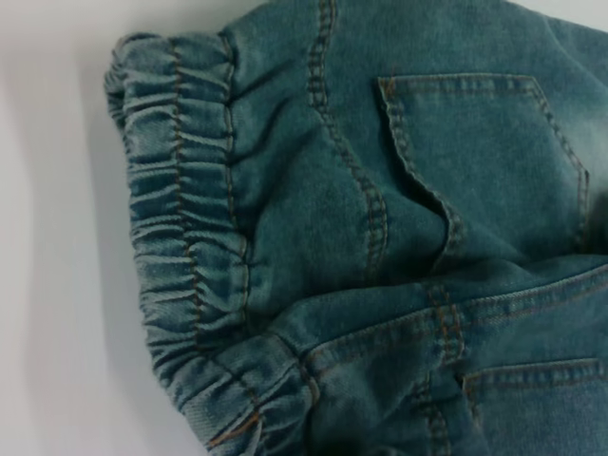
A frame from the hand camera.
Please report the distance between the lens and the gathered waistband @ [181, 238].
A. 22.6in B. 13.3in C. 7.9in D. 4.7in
C.
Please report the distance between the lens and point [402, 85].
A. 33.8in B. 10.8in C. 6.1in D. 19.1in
B.
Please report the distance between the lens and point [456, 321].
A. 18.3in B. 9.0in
B.
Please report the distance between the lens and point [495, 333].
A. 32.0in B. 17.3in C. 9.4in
C.
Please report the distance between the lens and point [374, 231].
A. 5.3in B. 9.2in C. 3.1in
B.
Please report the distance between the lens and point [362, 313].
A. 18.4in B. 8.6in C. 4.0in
B.
